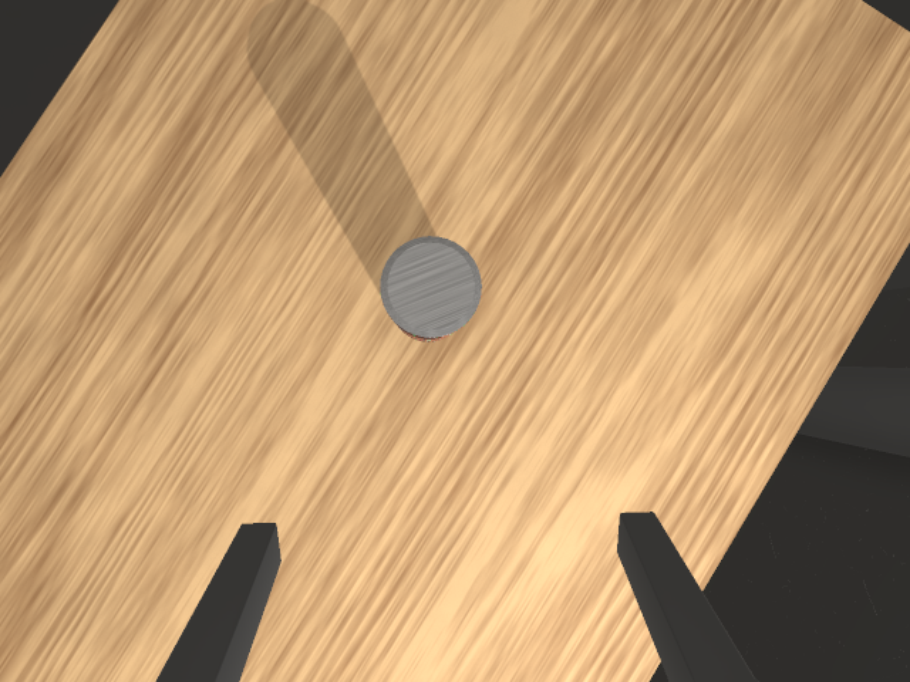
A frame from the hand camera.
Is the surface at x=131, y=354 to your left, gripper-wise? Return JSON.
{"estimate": true}
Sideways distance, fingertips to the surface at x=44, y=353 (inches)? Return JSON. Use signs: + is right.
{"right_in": -10.9}
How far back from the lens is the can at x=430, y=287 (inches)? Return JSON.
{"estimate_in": 13.2}
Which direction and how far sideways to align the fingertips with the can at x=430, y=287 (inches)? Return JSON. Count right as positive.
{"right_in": -0.3}
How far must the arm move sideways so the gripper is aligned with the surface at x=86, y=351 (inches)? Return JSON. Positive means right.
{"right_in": -9.8}
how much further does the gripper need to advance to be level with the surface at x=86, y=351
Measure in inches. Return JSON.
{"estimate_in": 12.2}
